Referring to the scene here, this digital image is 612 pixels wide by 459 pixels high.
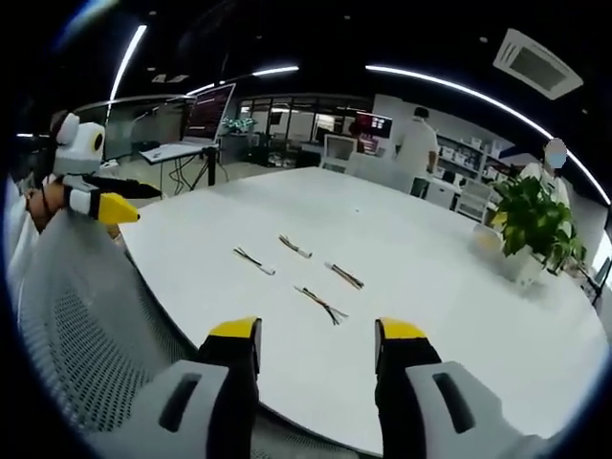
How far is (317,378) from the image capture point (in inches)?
7.04

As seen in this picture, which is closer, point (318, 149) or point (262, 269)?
point (262, 269)

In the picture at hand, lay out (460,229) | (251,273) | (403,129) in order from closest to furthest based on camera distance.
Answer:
(251,273), (460,229), (403,129)

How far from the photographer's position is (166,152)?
536 millimetres

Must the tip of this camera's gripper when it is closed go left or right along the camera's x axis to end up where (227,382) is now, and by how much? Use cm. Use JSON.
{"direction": "left", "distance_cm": 4.1}

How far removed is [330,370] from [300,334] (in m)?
0.061

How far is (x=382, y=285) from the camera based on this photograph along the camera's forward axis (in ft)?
1.110

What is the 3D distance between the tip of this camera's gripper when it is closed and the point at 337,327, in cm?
14.1

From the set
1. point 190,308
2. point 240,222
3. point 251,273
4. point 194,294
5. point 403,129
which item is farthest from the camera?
point 403,129

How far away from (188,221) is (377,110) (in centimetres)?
597.4

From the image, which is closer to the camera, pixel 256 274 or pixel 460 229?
pixel 256 274

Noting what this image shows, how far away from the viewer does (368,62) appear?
2825 millimetres

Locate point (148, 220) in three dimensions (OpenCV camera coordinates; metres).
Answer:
(-0.426, -0.032, 0.395)

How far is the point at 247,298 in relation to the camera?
0.266m

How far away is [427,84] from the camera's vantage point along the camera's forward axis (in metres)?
3.243

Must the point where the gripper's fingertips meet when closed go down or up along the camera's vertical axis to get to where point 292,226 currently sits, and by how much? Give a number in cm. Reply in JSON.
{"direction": "up", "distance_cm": 7.1}

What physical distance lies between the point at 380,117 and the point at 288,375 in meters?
3.607

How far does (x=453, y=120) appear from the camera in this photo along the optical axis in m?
3.752

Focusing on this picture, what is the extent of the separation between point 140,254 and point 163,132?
625.9cm

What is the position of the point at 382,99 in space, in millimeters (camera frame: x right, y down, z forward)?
(1949, -3780, 4618)

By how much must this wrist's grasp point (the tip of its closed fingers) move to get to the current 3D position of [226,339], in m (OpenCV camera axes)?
(-0.052, -0.005, -0.049)

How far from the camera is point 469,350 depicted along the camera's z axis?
0.672 ft

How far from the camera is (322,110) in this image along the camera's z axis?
15.798 ft

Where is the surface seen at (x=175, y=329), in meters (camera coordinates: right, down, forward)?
(-0.183, 0.128, 0.199)

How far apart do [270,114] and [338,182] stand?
5.284 m

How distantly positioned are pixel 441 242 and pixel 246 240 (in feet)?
1.846

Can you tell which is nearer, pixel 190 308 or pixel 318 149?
pixel 190 308
